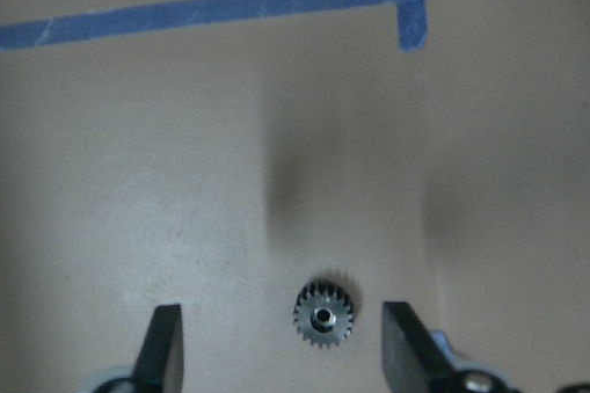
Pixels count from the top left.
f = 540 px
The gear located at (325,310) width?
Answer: 0.9in
